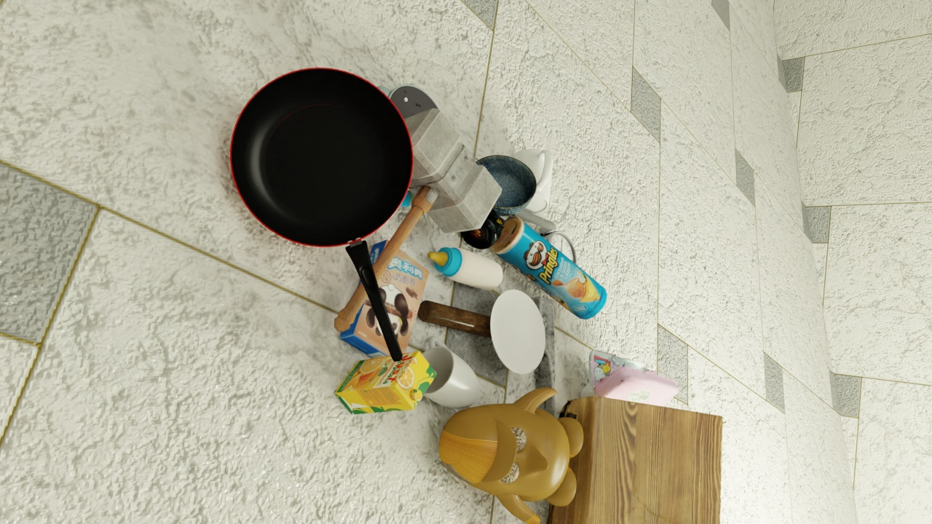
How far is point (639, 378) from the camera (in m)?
1.18
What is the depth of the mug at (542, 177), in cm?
116.8
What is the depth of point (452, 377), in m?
0.92
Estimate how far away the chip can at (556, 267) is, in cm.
114.7
